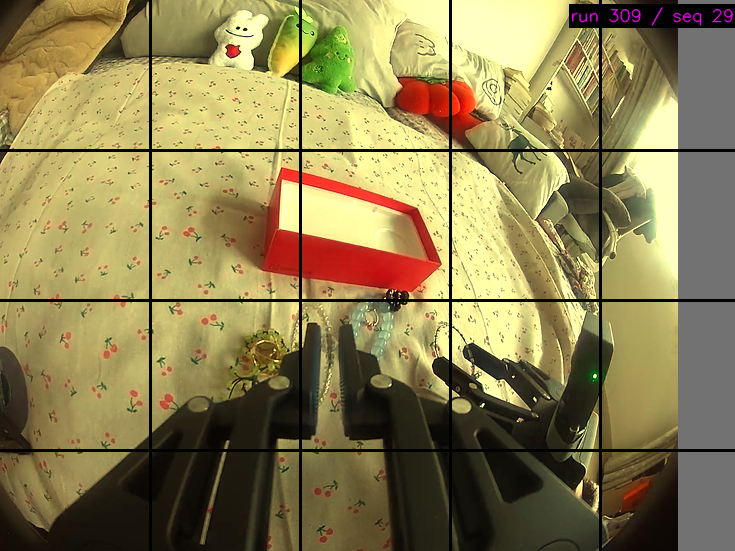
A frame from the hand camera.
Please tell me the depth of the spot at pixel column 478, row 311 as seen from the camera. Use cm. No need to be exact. 33 centimetres
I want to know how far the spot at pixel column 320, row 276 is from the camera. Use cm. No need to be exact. 25 centimetres
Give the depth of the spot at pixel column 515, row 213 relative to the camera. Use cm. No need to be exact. 56 centimetres
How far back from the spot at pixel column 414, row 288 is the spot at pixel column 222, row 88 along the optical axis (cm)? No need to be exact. 6 centimetres
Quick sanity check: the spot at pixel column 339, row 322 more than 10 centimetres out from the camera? Yep
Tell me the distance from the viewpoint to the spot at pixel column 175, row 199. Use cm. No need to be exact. 23 centimetres
